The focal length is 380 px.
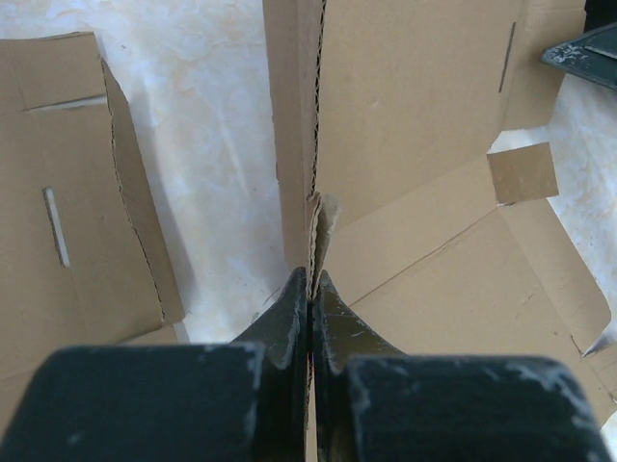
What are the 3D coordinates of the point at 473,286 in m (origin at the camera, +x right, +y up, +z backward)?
(0.151, -0.052, -0.354)

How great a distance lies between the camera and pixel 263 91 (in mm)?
343

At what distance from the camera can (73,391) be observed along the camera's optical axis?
3.1 centimetres

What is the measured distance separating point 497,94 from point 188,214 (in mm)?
294

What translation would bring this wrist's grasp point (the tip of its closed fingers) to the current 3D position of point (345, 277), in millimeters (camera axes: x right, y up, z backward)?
(25, -18, -153)

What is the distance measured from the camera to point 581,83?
19.74 inches

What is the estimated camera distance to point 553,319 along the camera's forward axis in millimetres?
379

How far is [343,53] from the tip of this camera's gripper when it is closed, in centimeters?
14.3

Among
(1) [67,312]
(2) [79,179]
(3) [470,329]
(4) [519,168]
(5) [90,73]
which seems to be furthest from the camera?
(4) [519,168]

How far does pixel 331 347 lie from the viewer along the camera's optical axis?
0.250 feet

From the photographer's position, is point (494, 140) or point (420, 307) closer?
point (420, 307)

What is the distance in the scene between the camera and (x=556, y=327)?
37.7 cm

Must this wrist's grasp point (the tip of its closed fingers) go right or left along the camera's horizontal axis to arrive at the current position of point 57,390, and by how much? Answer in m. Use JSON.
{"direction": "left", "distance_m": 0.023}

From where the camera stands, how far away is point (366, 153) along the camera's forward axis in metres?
0.272

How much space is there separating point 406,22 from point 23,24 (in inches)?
11.41

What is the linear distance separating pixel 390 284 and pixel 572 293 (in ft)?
0.731

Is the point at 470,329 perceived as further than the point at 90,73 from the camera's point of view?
Yes

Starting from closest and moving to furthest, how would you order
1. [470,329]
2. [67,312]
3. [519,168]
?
[67,312]
[470,329]
[519,168]

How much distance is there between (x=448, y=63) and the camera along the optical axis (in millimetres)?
279

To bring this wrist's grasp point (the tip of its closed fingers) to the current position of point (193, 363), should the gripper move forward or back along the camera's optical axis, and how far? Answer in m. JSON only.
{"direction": "back", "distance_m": 0.116}

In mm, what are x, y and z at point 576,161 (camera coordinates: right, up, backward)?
(325, 87, -460)

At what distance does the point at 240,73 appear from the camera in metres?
0.340

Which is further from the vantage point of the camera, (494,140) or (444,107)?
(494,140)

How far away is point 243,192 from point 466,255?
0.706 feet

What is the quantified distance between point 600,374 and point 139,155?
486mm

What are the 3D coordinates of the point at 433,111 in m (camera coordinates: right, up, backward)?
(0.094, 0.095, -0.294)
